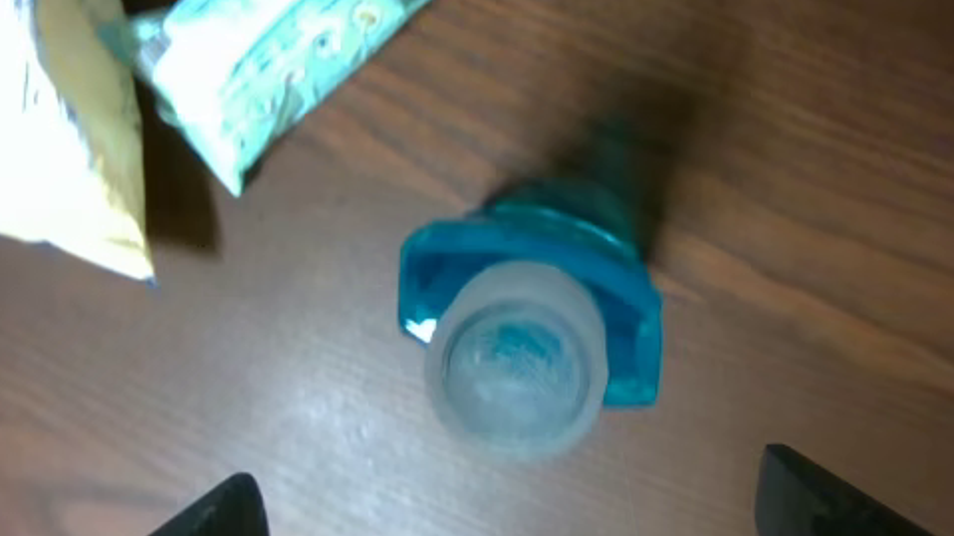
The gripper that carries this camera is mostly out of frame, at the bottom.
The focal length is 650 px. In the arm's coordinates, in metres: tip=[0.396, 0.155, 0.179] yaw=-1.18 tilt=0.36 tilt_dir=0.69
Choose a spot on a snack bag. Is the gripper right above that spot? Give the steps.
Snack bag: pixel (24, 164)
Spot straight below the gripper: (539, 320)
Offset right in the picture ≈ -0.194 m
Offset up in the picture ≈ 0.064 m
Picture right, in the arm's axes = (cos(yaw), sin(yaw)) = (cos(-1.18), sin(-1.18)) = (0.381, -0.925)
Picture up, in the arm's axes = (-sin(yaw), cos(yaw)) = (0.925, 0.381)
Move = offset right * picture right + offset up * picture up = -0.194 * (0.381, -0.925) + 0.064 * (0.925, 0.381) = (-0.015, 0.204) m
New position = tip + move = (0.396, 0.155) + (-0.015, 0.204) = (0.381, 0.359) m
Length of the move = sqrt((-0.015)^2 + 0.204^2) = 0.205 m
Lined up (within 0.02 m)? 0.205 >= 0.02, so no
